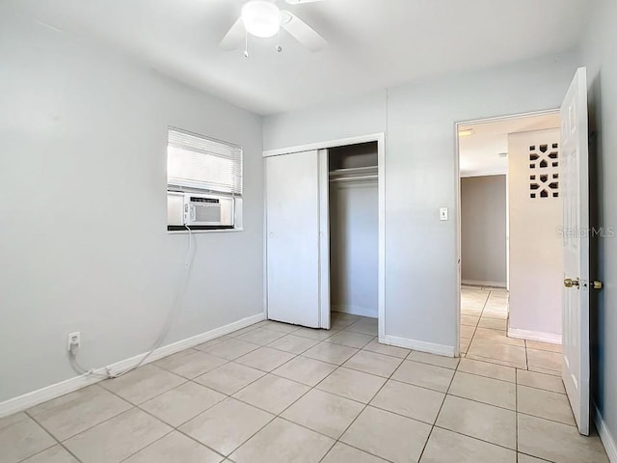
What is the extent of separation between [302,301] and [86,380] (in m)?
2.13

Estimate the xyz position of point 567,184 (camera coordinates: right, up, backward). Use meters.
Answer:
(1.68, 0.30, -2.06)

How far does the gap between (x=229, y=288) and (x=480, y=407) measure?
2532 mm

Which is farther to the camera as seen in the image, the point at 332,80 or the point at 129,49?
the point at 332,80

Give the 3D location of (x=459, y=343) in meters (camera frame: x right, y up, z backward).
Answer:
(1.37, -1.02, -2.89)

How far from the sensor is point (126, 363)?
8.50 ft

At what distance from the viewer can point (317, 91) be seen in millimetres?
3213

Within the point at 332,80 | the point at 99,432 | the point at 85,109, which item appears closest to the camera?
the point at 99,432

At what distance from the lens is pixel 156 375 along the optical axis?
8.25 feet

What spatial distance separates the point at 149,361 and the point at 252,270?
1.45 metres

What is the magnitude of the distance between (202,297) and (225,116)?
195 cm

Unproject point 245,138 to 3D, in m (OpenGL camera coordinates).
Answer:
(-0.74, 1.09, -3.74)

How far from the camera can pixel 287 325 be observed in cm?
382

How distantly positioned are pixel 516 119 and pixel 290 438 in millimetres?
2956

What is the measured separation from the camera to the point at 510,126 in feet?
11.3

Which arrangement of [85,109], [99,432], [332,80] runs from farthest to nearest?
[332,80], [85,109], [99,432]

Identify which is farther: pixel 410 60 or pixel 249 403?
pixel 410 60

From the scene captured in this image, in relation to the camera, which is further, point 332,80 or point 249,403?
point 332,80

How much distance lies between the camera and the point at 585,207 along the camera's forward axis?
5.57 feet

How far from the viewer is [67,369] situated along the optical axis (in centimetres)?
226

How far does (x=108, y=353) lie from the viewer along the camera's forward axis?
2.48 meters

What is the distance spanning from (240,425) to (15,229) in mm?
1870

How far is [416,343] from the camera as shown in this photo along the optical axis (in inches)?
119
